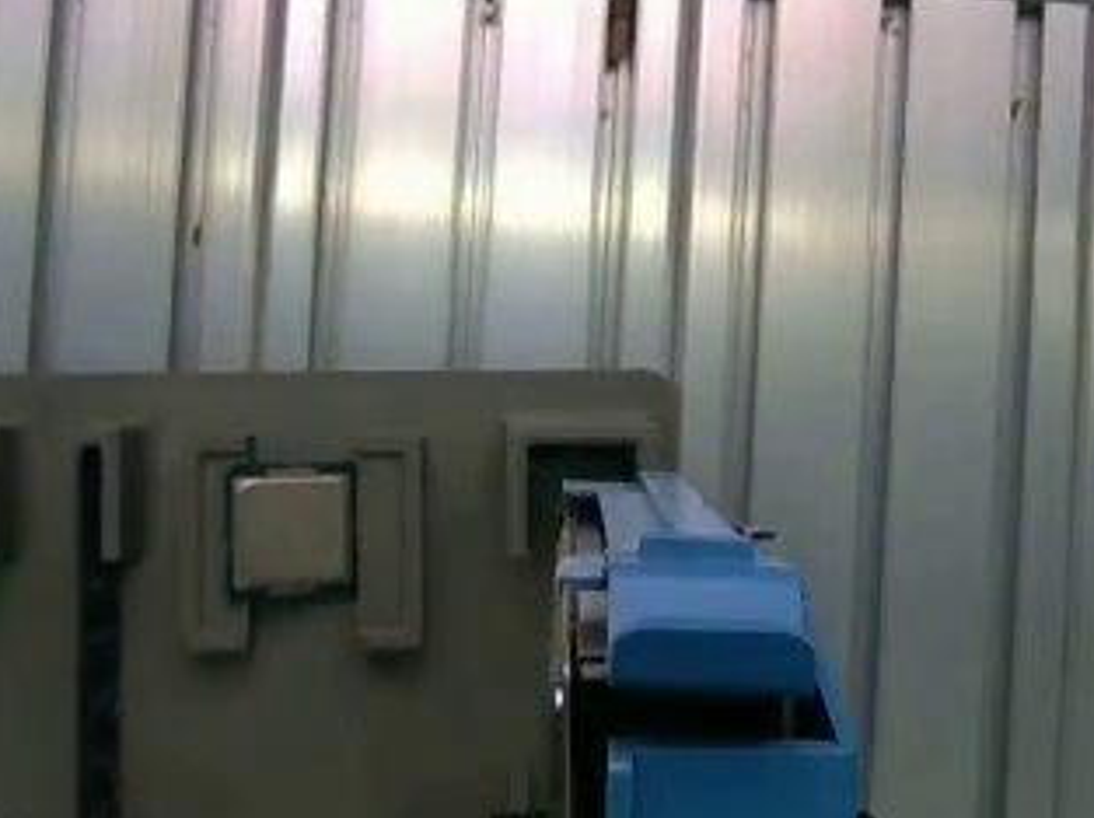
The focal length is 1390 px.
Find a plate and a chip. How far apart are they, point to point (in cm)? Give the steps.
Plate: at (68, 746), depth ≈ 38.0 cm
Chip: at (291, 529), depth ≈ 37.7 cm
Offset across the image ≈ 8.7 cm
Depth offset = 38.0 - 37.7 = 0.3 cm
Total distance = √(offset across the image² + depth offset²) = √(8.7² + 0.3²) = 8.7 cm
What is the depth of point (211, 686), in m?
0.385
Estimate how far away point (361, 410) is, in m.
0.387
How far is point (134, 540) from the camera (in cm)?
37.6
